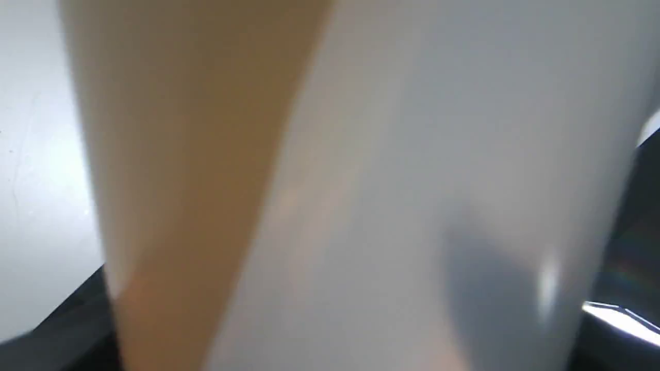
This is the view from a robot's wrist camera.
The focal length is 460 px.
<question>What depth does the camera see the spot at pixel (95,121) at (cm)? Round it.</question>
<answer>Around 31 centimeters.</answer>
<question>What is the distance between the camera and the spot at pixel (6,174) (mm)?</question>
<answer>Around 281 millimeters.</answer>
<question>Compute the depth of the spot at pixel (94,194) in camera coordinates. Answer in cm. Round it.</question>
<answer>Around 36 centimeters.</answer>
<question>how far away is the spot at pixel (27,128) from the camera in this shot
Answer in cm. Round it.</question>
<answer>Around 28 centimeters.</answer>
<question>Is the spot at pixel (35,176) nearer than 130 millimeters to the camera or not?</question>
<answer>No.</answer>
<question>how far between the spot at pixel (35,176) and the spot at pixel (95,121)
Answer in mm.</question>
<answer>Around 52 millimeters.</answer>
